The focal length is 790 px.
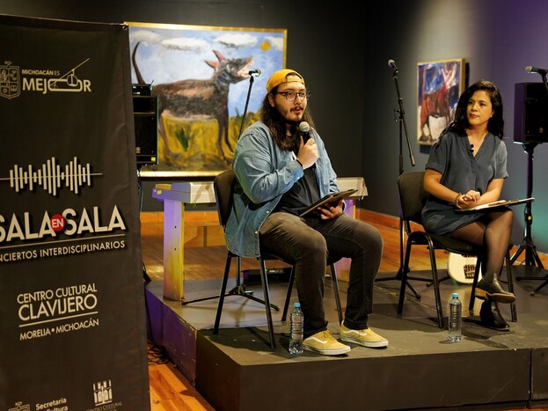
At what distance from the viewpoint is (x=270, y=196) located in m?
3.56

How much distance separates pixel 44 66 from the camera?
2.31 meters

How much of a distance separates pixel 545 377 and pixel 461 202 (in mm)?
982

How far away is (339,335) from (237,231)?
684 millimetres

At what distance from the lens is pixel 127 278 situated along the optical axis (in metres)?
2.50

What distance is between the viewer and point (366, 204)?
31.3 ft

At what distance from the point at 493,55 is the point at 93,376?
5.67m

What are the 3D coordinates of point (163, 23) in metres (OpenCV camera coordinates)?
(-1.20, -1.97, 8.56)

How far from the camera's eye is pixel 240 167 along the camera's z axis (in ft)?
11.8

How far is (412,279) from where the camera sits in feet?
16.5

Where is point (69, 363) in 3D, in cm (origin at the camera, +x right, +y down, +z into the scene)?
(-62, 47, 239)

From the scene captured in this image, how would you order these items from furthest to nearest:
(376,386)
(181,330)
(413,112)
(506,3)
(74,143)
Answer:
(413,112) → (506,3) → (181,330) → (376,386) → (74,143)

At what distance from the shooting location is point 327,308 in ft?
14.5

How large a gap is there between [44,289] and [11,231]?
20cm

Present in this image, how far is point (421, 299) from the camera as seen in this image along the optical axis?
182 inches

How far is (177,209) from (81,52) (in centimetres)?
227

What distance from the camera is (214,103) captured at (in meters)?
8.83

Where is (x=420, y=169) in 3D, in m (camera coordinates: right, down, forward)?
(1.55, -0.38, 8.42)

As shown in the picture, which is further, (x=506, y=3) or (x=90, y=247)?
(x=506, y=3)

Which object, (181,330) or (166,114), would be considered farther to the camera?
(166,114)

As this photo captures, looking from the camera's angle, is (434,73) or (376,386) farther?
(434,73)

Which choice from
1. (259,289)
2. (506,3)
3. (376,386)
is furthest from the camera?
(506,3)

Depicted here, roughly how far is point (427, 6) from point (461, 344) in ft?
17.7
